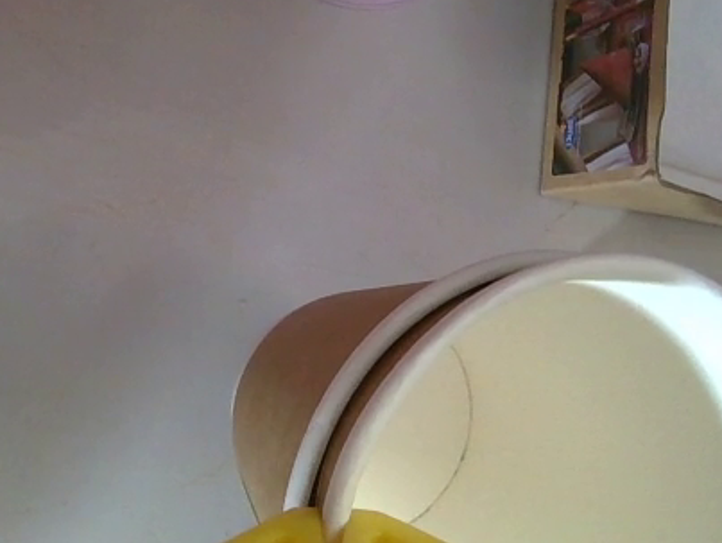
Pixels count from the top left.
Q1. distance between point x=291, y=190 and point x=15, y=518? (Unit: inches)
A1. Going straight from point x=291, y=190 to point x=15, y=518 covers 5.2 inches.

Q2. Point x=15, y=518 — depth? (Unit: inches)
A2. In camera coordinates, point x=15, y=518 has a depth of 7.8 inches.

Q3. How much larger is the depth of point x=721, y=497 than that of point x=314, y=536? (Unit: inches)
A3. Behind point x=314, y=536, at a greater camera distance, sits point x=721, y=497, by 1.8 inches.

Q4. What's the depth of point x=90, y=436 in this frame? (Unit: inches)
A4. Along the camera's viewing axis, point x=90, y=436 is 8.2 inches out.

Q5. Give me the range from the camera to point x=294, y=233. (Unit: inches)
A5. As far as I can tell, point x=294, y=233 is 9.3 inches from the camera.

